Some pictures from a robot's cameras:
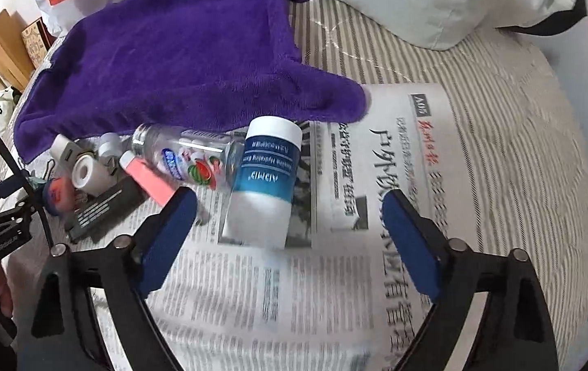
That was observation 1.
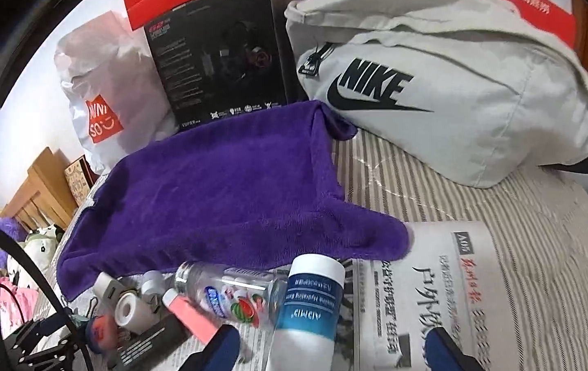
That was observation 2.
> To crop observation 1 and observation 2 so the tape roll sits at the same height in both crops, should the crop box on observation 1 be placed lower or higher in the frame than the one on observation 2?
Higher.
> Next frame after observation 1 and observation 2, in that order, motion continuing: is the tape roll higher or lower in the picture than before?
Lower.
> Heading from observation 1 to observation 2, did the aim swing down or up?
Up.
